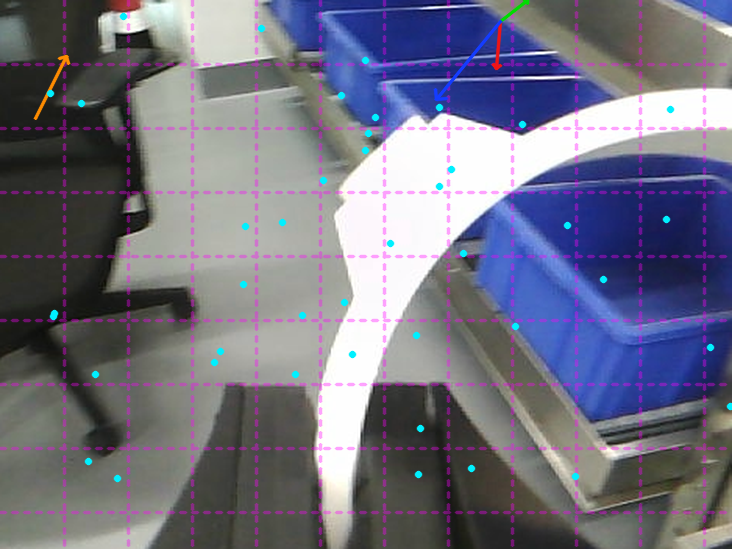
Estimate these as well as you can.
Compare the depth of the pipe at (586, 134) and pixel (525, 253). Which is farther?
Seen from the camera, of the pipe at (586, 134) and pixel (525, 253) the further one is pixel (525, 253).
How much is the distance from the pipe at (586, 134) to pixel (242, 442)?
Between the pipe at (586, 134) and pixel (242, 442), the distance is 0.2 feet.
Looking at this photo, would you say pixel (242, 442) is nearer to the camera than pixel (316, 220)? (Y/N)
Y
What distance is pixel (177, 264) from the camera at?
The depth of pixel (177, 264) is 6.3 feet.
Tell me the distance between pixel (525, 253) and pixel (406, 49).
The 3D distance between pixel (525, 253) and pixel (406, 49) comes to 3.5 feet.
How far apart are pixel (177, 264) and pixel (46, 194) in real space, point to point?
The estimated distance from pixel (46, 194) to pixel (177, 264) is 1.7 feet.
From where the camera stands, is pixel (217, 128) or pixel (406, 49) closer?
Between pixel (217, 128) and pixel (406, 49), the lens is nearest to pixel (406, 49).
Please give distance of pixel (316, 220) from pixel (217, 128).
Pixel (316, 220) and pixel (217, 128) are 2.2 feet apart.
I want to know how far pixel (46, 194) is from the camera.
The distance from the camera to pixel (46, 194) comes out to 4.7 feet.
